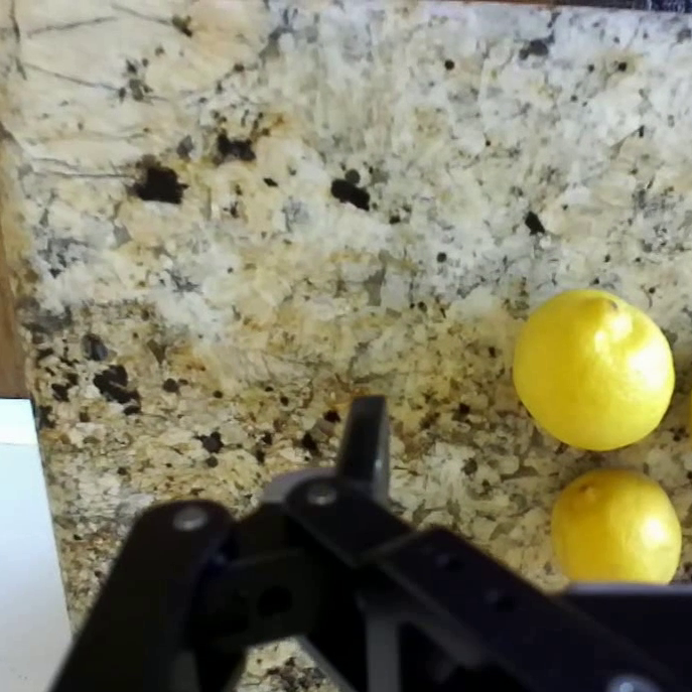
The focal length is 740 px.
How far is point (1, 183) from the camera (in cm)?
30.4
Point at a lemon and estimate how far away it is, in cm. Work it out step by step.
Location: (594, 356)
Opposite edges: (520, 334), (666, 407)
Span in the image = √((666 - 520)² + (407 - 334)²) = 163 px
True span ≈ 6.4 cm
Distance from the camera = focal length × true span / span in the image = 740 × 6.4 / 163 = 29.1 cm
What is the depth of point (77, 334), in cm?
32.8
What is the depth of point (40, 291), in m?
0.32
